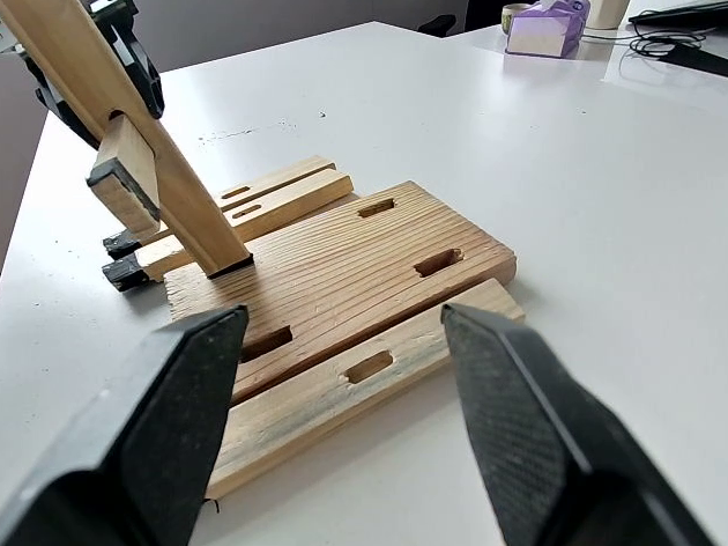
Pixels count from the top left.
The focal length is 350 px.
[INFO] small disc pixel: no small disc in this image
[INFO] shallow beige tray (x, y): not in this picture
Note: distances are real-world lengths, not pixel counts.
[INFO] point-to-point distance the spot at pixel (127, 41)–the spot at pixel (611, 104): 50.4 centimeters
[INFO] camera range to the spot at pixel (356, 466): 16.9 centimeters
